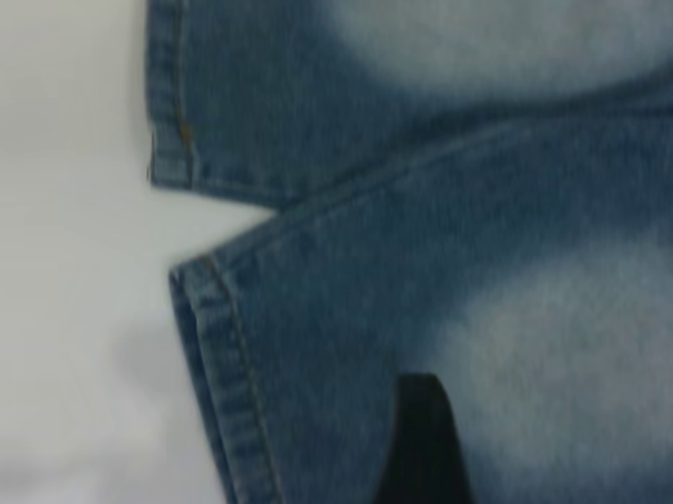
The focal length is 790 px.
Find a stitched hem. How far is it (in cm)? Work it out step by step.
Position in the image: (203, 300)
Opposite edges: (202, 416), (259, 401)
Span in the image = sqrt((259 - 202)^2 + (416 - 401)^2) = 59 px
Physical span ≈ 2.1 cm
Distance from the camera = focal length * physical span / span in the image = 790 * 2.1 / 59 = 28.1 cm
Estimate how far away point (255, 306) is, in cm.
28.4
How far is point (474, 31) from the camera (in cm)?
31.5
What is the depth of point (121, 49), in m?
0.31
